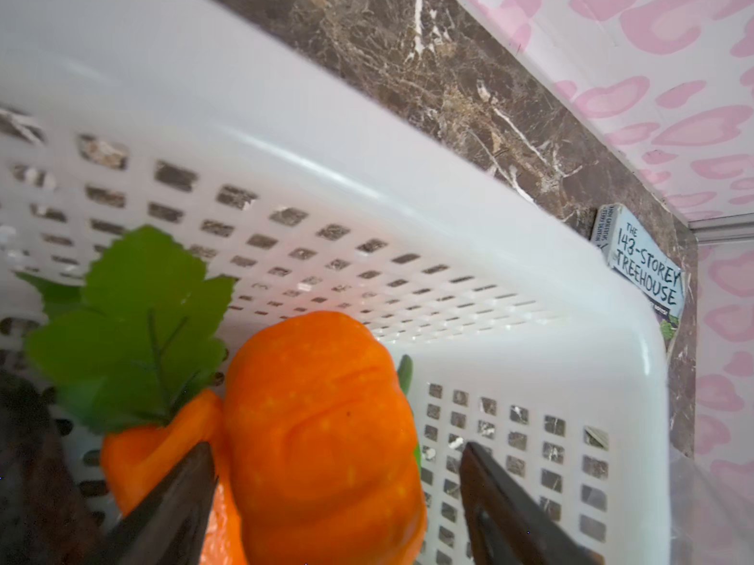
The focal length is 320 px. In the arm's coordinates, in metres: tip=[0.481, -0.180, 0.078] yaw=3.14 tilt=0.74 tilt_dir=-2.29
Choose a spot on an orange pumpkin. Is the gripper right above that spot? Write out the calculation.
Orange pumpkin: pixel (319, 412)
Spot straight below the gripper: (331, 462)
Error right in the image ≈ -0.006 m
Error up in the image ≈ 0.015 m
Image right, in the arm's axes = (cos(yaw), sin(yaw)) = (cos(3.14), sin(3.14)) = (-1.000, 0.002)
Image up, in the arm's axes = (-sin(yaw), cos(yaw)) = (-0.002, -1.000)
Move = error right × image right + error up × image up = -0.006 × (-1.000, 0.002) + 0.015 × (-0.002, -1.000) = (0.006, -0.015) m
New position = tip + move = (0.481, -0.180) + (0.006, -0.015) = (0.487, -0.195) m
Length of the move = √(0.006² + (-0.015)²) = 0.016 m
Lined up (within 0.02 m)? 0.016 < 0.02, so yes
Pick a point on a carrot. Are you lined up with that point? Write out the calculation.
Carrot: pixel (154, 452)
Spot straight below the gripper: (331, 462)
Error right in the image ≈ -0.045 m
Error up in the image ≈ 0.008 m
Image right, in the arm's axes = (cos(yaw), sin(yaw)) = (cos(3.14), sin(3.14)) = (-1.000, 0.002)
Image up, in the arm's axes = (-sin(yaw), cos(yaw)) = (-0.002, -1.000)
Move = error right × image right + error up × image up = -0.045 × (-1.000, 0.002) + 0.008 × (-0.002, -1.000) = (0.045, -0.008) m
New position = tip + move = (0.481, -0.180) + (0.045, -0.008) = (0.526, -0.188) m
Length of the move = √(0.045² + (-0.008)²) = 0.046 m
Lined up (within 0.02 m)? 0.046 ≥ 0.02, so no
